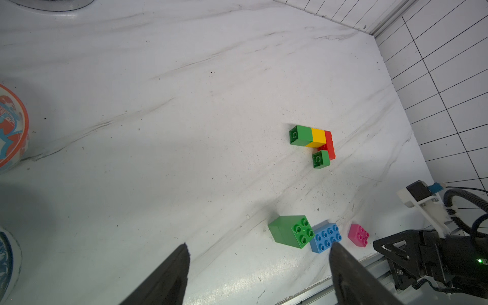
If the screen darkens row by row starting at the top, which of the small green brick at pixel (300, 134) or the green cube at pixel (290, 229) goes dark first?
The small green brick.

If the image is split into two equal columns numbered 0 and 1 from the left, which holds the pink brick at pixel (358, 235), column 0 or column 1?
Column 1.

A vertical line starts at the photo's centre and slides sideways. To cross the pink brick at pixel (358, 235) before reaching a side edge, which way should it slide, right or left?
Right.

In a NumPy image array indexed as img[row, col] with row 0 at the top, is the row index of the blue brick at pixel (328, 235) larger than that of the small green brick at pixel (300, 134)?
Yes.

